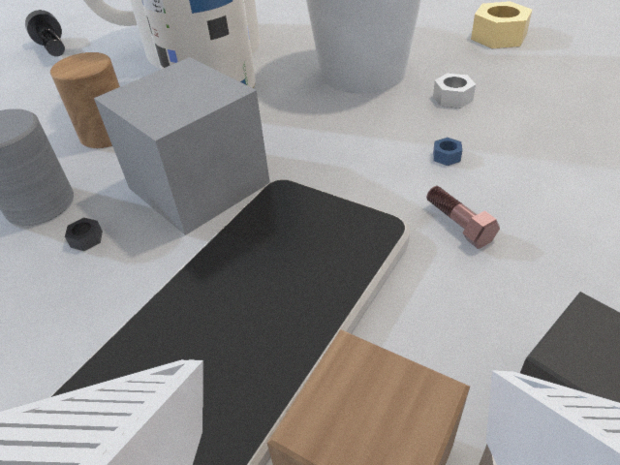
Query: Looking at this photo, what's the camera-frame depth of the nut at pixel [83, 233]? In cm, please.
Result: Approximately 22.9 cm.
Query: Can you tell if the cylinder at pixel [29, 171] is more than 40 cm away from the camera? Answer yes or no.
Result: No.
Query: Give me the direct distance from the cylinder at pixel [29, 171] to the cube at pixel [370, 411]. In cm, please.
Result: Approximately 17.8 cm.
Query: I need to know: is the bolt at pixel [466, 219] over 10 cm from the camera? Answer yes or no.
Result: Yes.
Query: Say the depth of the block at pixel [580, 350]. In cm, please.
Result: Approximately 13.7 cm.
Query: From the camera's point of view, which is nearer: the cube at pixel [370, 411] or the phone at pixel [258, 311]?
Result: The cube.
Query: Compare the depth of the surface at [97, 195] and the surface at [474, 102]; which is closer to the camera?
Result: The surface at [97, 195].
